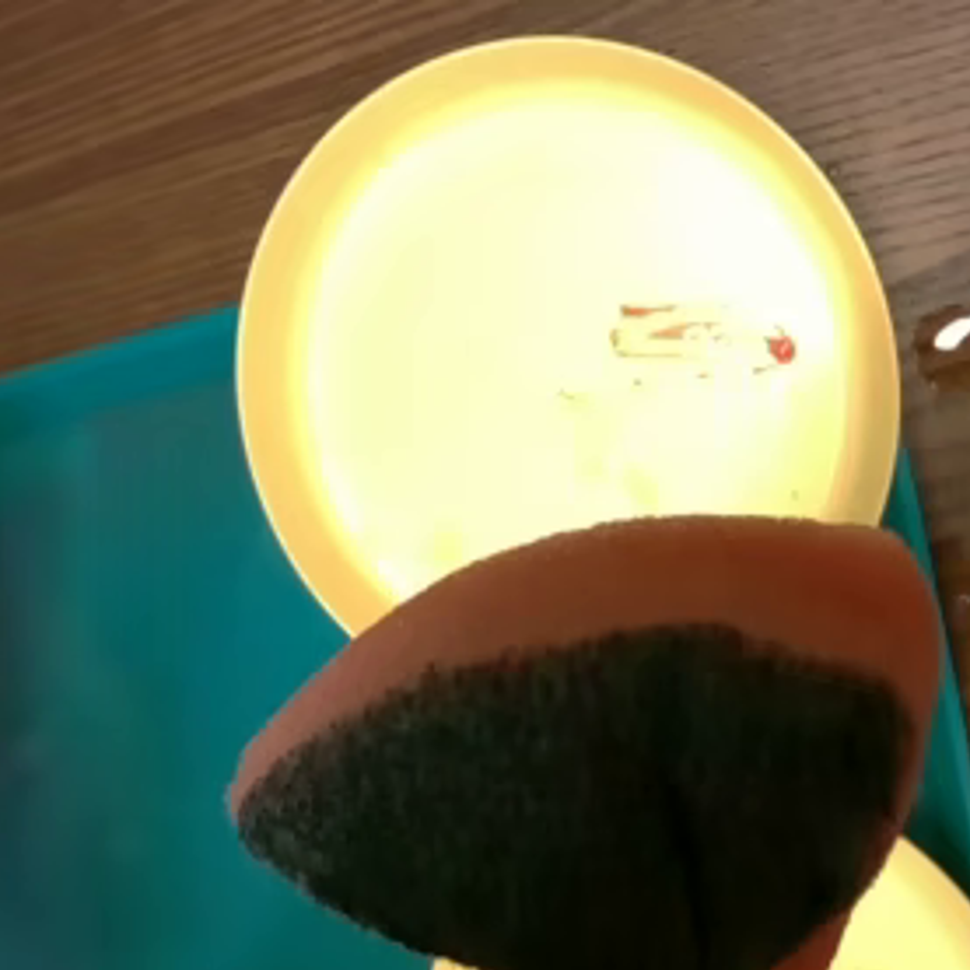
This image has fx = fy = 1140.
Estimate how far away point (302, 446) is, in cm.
33.7
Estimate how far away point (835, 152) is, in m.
0.309
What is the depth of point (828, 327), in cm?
29.7
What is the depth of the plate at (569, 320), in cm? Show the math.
Physical size ≈ 17.6 cm
Opposite edges: (241, 375), (861, 245)
Apparent size = √((861 − 241)² + (375 − 245)²) = 633 px
Distance from the camera = focal length × physical size / apparent size = 1140 × 17.6 / 633 = 31.7 cm
